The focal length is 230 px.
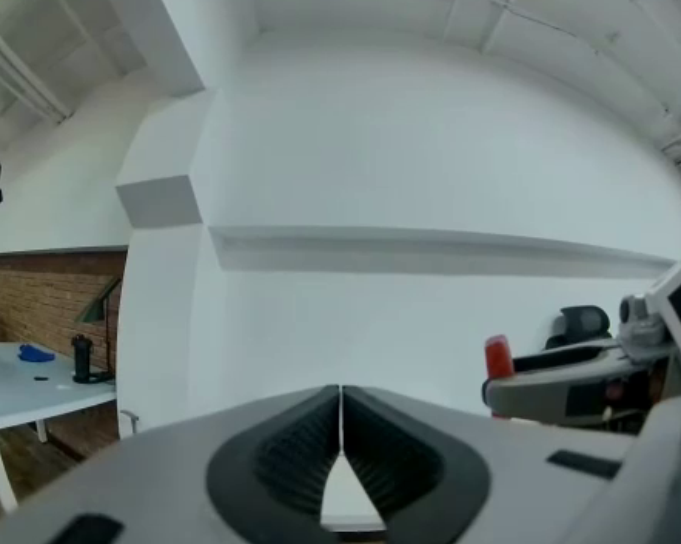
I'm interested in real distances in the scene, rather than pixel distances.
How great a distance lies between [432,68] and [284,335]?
1.71 meters

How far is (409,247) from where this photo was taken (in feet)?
3.33

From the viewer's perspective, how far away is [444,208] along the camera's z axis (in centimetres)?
89.3

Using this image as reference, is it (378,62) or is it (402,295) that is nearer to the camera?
(402,295)

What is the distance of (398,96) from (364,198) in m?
0.67

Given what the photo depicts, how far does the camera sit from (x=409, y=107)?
1.01 metres

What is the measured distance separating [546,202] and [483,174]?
0.39 meters

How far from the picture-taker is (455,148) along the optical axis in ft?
3.15

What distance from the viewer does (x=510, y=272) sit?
0.99 meters

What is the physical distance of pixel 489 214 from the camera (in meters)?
0.89

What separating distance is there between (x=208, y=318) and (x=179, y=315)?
0.402 feet

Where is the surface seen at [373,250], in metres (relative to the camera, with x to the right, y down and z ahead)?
(0.146, -0.095, 1.012)

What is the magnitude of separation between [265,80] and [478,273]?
59.51 inches

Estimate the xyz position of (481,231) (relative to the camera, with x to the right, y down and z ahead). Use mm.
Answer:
(590, -169, 877)

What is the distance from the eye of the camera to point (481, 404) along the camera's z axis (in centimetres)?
86.9

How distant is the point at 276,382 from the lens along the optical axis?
902 mm

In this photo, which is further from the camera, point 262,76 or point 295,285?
point 262,76

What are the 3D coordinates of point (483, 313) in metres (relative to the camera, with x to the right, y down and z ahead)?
(0.649, 0.190, 0.950)

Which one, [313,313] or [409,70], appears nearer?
[313,313]

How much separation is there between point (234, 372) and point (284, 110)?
124.5 centimetres

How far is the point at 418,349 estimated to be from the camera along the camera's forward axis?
92.6 cm
